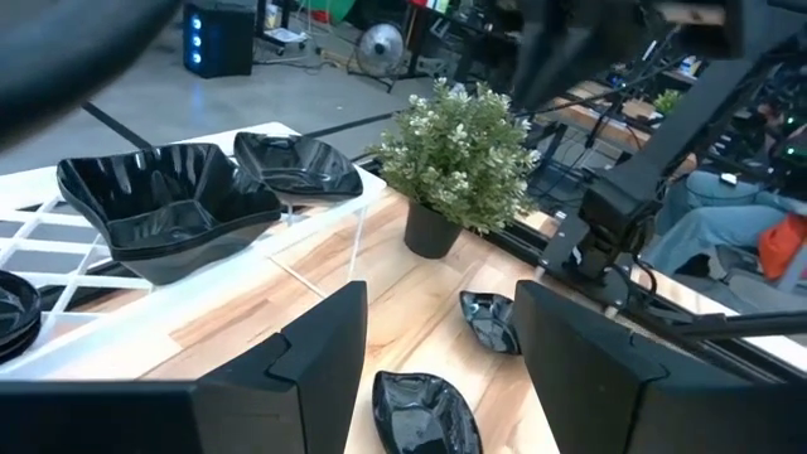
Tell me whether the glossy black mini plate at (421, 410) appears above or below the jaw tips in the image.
Below.
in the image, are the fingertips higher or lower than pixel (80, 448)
Higher.
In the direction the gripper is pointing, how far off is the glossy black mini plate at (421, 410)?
168 millimeters.
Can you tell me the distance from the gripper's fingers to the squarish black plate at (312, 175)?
226 millimeters.
